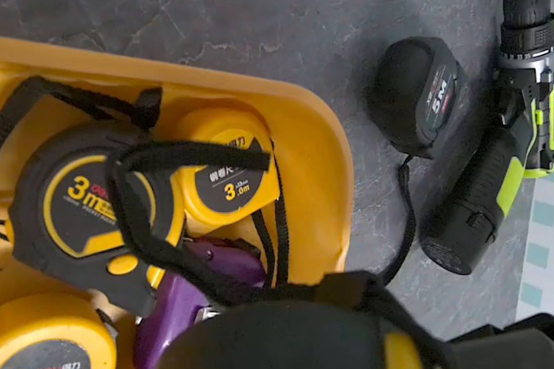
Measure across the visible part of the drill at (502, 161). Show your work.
Actual size ≈ 22.5 cm
Endpoints: (467, 274), (551, 11)
Size in pixels = √((551 - 467)² + (274 - 11)²) = 276 px
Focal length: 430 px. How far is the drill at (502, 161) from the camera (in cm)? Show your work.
Distance from the camera = focal length × actual size / size in pixels = 430 × 22.5 / 276 = 35.1 cm
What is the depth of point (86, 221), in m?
0.176
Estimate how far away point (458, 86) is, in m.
0.310
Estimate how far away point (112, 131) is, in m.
0.182
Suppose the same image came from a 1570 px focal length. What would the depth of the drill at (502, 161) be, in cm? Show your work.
Distance from the camera = focal length × actual size / size in pixels = 1570 × 22.5 / 276 = 128.0 cm
